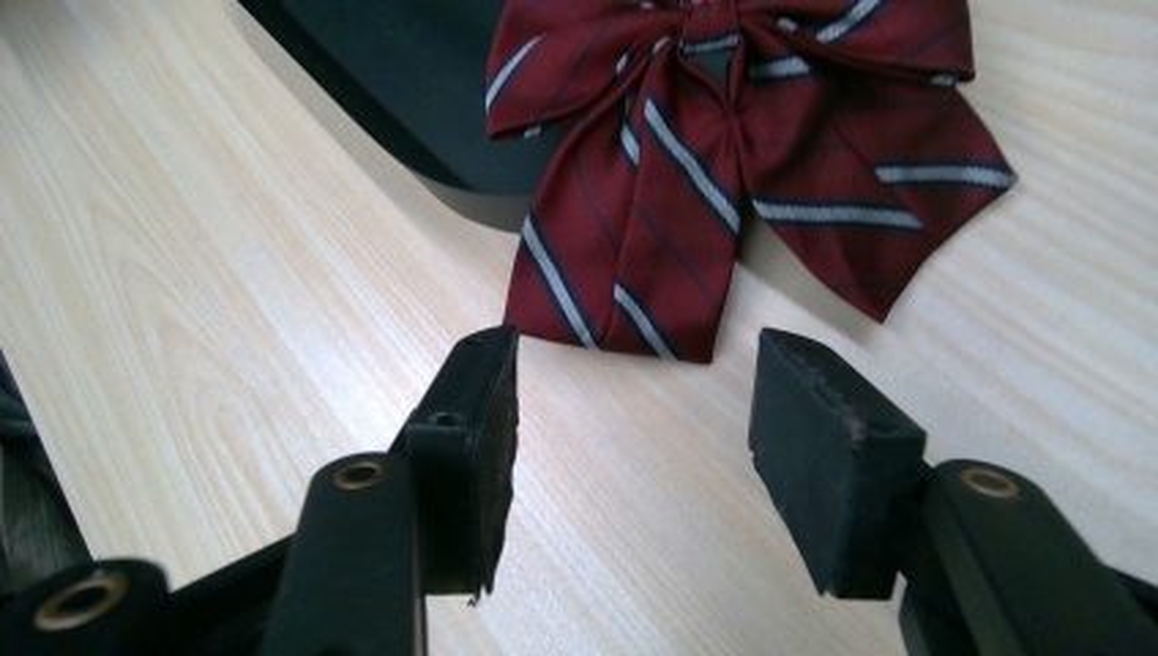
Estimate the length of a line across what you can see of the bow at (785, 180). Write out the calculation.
Actual size ≈ 12.9 cm
Endpoints: (544, 180), (1011, 180)
Size in the image = 1011 - 544 = 467 px
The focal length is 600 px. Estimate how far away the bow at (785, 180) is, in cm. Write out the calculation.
Depth = focal length · actual size / size in the image = 600 · 12.9 / 467 = 16.6 cm
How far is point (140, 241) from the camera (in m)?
0.26
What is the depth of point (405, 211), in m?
0.22
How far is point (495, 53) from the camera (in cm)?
17.8
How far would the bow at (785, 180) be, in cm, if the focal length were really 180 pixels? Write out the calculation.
Depth = focal length · actual size / size in the image = 180 · 12.9 / 467 = 5.0 cm
